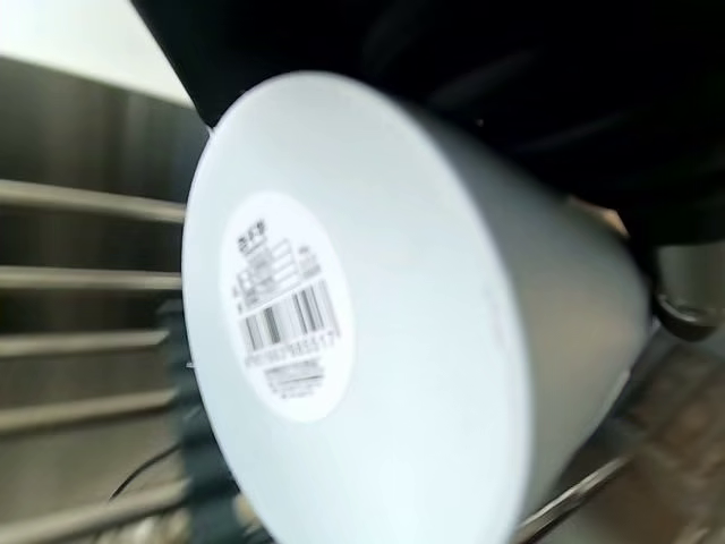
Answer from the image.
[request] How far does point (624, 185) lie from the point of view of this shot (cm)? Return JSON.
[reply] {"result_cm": 5.7}
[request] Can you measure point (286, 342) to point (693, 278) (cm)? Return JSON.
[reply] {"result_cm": 8.6}
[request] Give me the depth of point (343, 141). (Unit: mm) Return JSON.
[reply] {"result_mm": 48}
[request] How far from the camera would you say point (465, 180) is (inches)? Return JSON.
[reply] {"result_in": 1.7}
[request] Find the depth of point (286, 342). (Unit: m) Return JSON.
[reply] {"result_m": 0.063}
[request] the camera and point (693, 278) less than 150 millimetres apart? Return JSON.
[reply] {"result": true}
